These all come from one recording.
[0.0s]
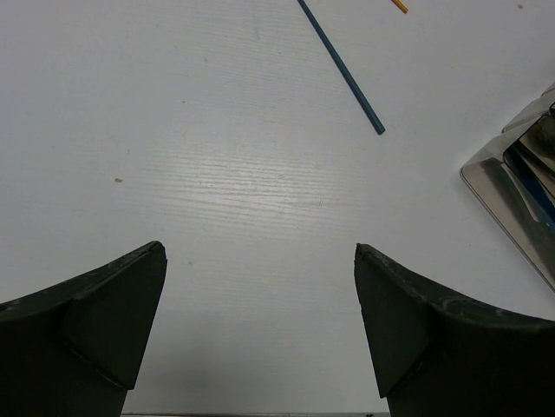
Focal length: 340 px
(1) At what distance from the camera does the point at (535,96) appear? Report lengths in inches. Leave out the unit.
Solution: 16.2
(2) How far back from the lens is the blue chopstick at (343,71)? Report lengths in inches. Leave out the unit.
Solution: 14.7
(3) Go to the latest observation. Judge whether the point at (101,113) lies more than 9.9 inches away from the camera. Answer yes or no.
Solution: Yes.
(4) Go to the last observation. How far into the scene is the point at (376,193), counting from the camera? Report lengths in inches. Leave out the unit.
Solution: 14.2
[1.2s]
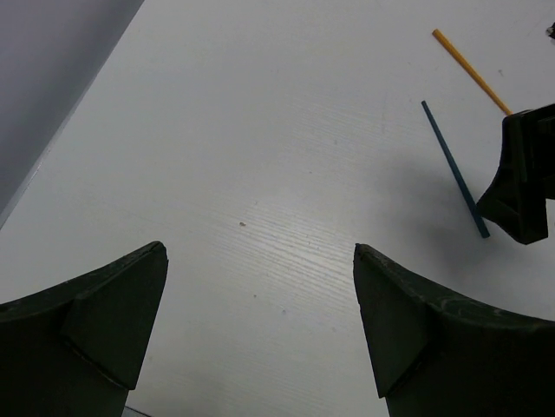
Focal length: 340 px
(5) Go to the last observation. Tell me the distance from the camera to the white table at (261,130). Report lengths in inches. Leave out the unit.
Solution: 16.5
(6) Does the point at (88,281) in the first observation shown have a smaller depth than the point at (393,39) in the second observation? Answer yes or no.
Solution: Yes.
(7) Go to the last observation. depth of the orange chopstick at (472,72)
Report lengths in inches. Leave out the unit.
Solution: 17.8
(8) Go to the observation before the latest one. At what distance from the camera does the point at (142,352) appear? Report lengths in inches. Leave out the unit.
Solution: 4.9
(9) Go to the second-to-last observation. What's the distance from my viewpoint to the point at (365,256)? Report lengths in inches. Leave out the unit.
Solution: 5.1
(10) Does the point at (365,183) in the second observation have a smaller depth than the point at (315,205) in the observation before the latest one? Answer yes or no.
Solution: No.
